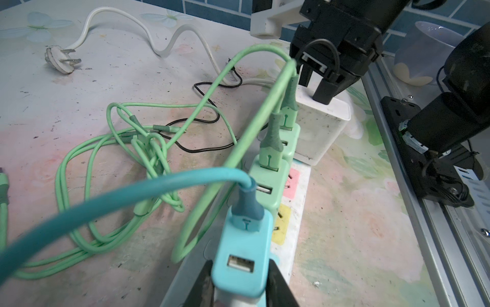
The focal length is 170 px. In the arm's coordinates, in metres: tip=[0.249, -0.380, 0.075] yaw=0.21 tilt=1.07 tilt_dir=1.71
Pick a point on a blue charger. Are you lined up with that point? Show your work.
Blue charger: at (240, 255)
Where the gripper would land, going straight down: (236, 267)
Gap right in the image ≈ -0.002 m
Gap up in the image ≈ 0.002 m
Image right, in the arm's axes = (cos(yaw), sin(yaw)) = (cos(0.21), sin(0.21)) = (0.978, 0.208)
Image up, in the arm's axes = (-sin(yaw), cos(yaw)) = (-0.208, 0.978)
Move = gap right * image right + gap up * image up = -0.002 * (0.978, 0.208) + 0.002 * (-0.208, 0.978) = (-0.002, 0.002) m
New position = tip + move = (0.249, -0.380) + (-0.002, 0.002) = (0.247, -0.378) m
Length of the move = sqrt((-0.002)^2 + 0.002^2) = 0.003 m
Lined up (within 0.02 m)? 0.003 < 0.02, so yes
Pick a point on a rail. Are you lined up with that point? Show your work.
Rail: at (434, 239)
Where the gripper would land, going straight down: (236, 267)
Gap right in the image ≈ 0.236 m
Gap up in the image ≈ 0.036 m
Image right, in the arm's axes = (cos(yaw), sin(yaw)) = (cos(0.21), sin(0.21)) = (0.978, 0.208)
Image up, in the arm's axes = (-sin(yaw), cos(yaw)) = (-0.208, 0.978)
Move = gap right * image right + gap up * image up = 0.236 * (0.978, 0.208) + 0.036 * (-0.208, 0.978) = (0.223, 0.084) m
New position = tip + move = (0.249, -0.380) + (0.223, 0.084) = (0.472, -0.296) m
Length of the move = sqrt(0.223^2 + 0.084^2) = 0.238 m
Lined up (within 0.02 m)? 0.238 >= 0.02, so no
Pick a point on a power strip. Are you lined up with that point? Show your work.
Power strip: at (295, 210)
Where the gripper would land, going straight down: (236, 267)
Gap right in the image ≈ 0.058 m
Gap up in the image ≈ 0.047 m
Image right, in the arm's axes = (cos(yaw), sin(yaw)) = (cos(0.21), sin(0.21)) = (0.978, 0.208)
Image up, in the arm's axes = (-sin(yaw), cos(yaw)) = (-0.208, 0.978)
Move = gap right * image right + gap up * image up = 0.058 * (0.978, 0.208) + 0.047 * (-0.208, 0.978) = (0.047, 0.058) m
New position = tip + move = (0.249, -0.380) + (0.047, 0.058) = (0.296, -0.322) m
Length of the move = sqrt(0.047^2 + 0.058^2) = 0.075 m
Lined up (within 0.02 m)? 0.075 >= 0.02, so no
